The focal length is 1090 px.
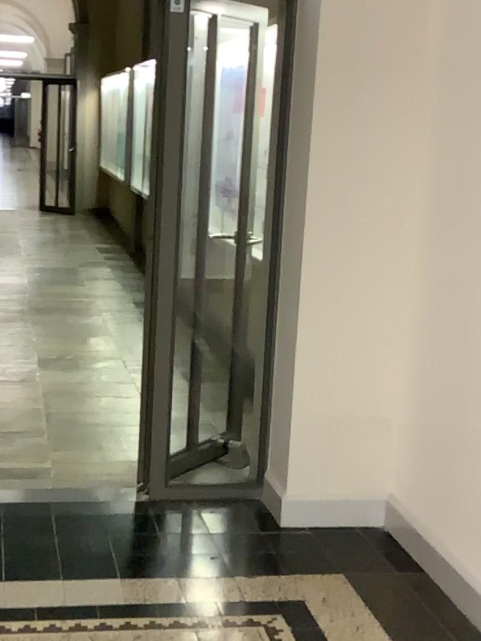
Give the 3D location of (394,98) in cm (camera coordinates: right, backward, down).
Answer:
(59, -418, -85)

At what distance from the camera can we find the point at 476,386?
3739mm

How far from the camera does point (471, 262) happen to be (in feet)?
12.5

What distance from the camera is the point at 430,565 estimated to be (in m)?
4.03

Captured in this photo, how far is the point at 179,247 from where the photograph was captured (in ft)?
14.4

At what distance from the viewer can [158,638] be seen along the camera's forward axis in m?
3.39

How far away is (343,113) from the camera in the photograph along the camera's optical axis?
163 inches

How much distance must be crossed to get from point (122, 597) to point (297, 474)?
3.36 feet

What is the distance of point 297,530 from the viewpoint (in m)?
4.33

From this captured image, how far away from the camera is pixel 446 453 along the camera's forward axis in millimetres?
4015

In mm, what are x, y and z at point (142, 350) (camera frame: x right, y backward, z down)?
(-408, -4542, 125)

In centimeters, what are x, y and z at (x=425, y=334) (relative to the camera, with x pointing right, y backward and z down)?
(71, -426, 5)

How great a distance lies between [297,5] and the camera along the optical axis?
4.08 m
